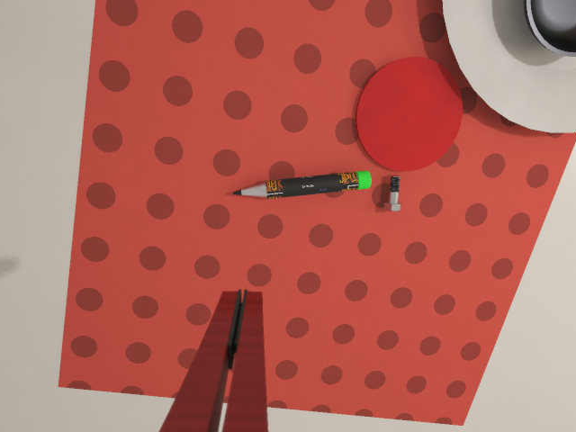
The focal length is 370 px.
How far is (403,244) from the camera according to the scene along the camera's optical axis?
32.2cm

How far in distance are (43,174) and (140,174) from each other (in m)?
0.07

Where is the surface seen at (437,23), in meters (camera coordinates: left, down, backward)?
(-0.112, -0.144, -0.279)

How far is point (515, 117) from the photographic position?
0.29m

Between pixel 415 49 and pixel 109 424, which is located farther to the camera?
pixel 109 424

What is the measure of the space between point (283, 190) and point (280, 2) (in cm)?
13.2

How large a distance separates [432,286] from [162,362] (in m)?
0.25

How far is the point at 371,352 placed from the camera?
347mm

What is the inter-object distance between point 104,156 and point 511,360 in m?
0.41

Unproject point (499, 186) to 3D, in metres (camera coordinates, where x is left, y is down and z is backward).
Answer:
(-0.181, -0.025, -0.320)

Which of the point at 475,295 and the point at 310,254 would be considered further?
the point at 475,295

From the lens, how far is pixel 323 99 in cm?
28.2

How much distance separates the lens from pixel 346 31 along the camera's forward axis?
0.893ft

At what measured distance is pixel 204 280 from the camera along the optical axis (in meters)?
0.31

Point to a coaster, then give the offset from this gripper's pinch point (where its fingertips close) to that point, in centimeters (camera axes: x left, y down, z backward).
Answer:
(409,113), offset (-10.6, -10.2, -18.8)

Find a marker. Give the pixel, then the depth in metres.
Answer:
(309,185), 0.283 metres

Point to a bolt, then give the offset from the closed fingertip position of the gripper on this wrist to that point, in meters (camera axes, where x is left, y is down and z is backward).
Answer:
(393,195), offset (-0.097, -0.039, -0.198)

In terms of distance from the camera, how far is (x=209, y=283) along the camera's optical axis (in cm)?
30.8

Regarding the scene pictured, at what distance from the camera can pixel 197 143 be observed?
0.914 feet
